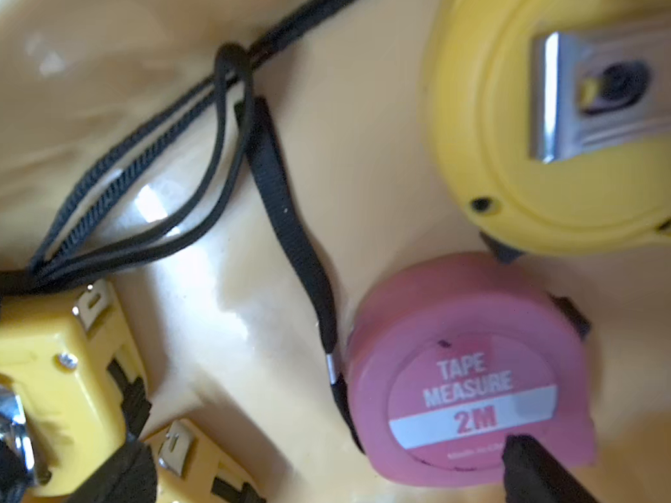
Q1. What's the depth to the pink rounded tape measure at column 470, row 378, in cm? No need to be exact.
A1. About 10 cm from the camera.

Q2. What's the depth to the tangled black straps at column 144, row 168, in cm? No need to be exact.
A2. About 10 cm from the camera.

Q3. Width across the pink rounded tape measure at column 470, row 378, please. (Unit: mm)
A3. My estimate is 57 mm.

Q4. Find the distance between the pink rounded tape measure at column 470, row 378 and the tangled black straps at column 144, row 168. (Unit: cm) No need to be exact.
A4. That's roughly 9 cm.

